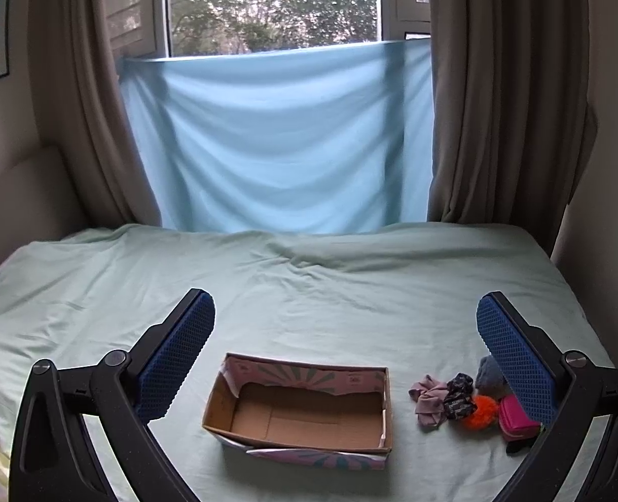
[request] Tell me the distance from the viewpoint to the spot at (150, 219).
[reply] Approximately 1.199 metres.
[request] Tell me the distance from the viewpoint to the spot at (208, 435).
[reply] Approximately 0.507 metres.
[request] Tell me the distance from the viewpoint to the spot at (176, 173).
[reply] Approximately 1.195 metres.
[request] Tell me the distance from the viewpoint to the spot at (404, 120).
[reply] Approximately 0.970 metres.
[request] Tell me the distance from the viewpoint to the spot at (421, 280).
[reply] Approximately 0.786 metres.
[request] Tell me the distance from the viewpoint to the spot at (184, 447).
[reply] Approximately 0.483 metres.
